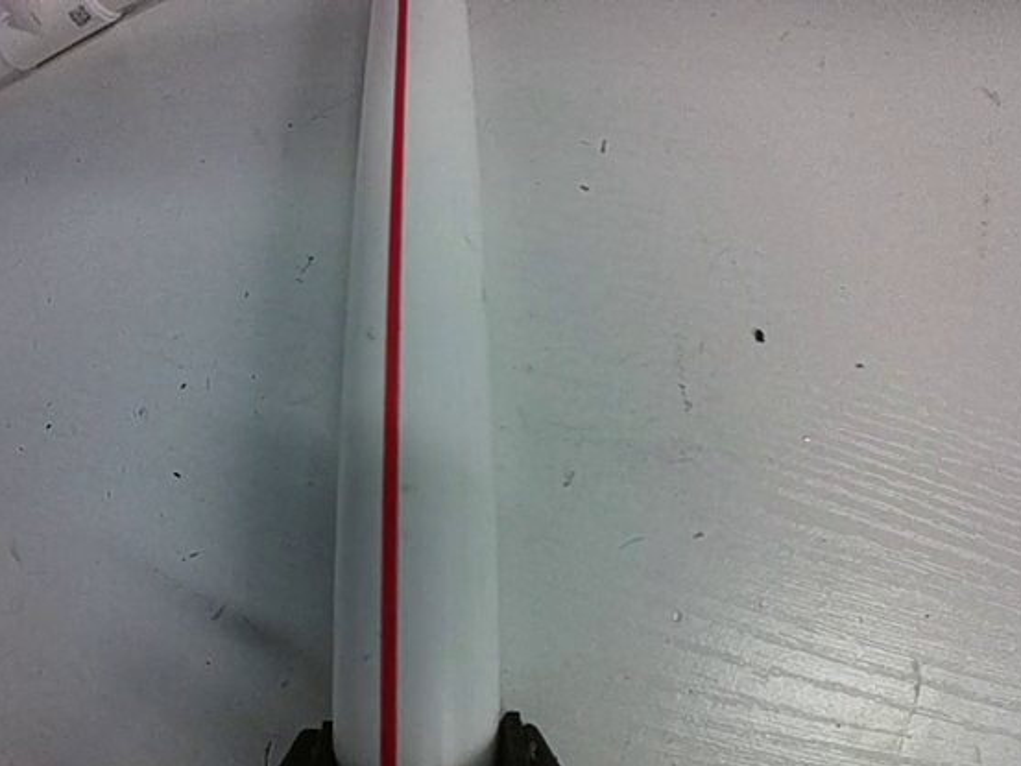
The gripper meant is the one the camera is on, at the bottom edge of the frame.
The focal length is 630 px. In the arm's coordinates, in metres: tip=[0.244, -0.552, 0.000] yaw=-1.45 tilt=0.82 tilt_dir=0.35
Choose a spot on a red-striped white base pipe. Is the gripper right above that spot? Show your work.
Red-striped white base pipe: pixel (414, 567)
Going straight down, the gripper lands at: (427, 749)
Offset right in the picture ≈ 0.000 m
Offset up in the picture ≈ 0.029 m
Picture right, in the arm's axes = (cos(yaw), sin(yaw)) = (cos(-1.45), sin(-1.45)) = (0.121, -0.993)
Picture up, in the arm's axes = (-sin(yaw), cos(yaw)) = (0.993, 0.121)
Move = offset right * picture right + offset up * picture up = 0.000 * (0.121, -0.993) + 0.029 * (0.993, 0.121) = (0.029, 0.004) m
Target = tip + move = (0.244, -0.552) + (0.029, 0.004) = (0.273, -0.548) m
Length of the move = sqrt(0.029^2 + 0.004^2) = 0.029 m
Lined up (within 0.02 m)? 0.029 >= 0.02, so no
